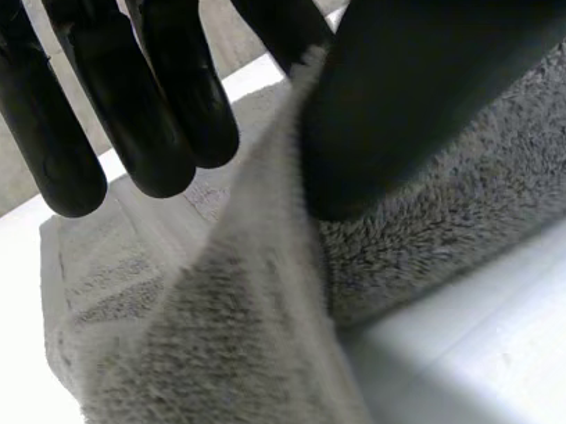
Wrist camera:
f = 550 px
depth at the spot at pixel 211,2: 64.0 cm
depth at the spot at pixel 11,212: 57.8 cm
depth at the spot at pixel 10,302: 41.8 cm
depth at the spot at pixel 68,89: 59.2 cm
depth at the spot at pixel 214,17: 64.6 cm
depth at the spot at pixel 31,262: 46.4 cm
the spot at pixel 318,2 camera depth: 70.2 cm
measured distance the spot at pixel 68,89 to the spot at pixel 11,212: 15.2 cm
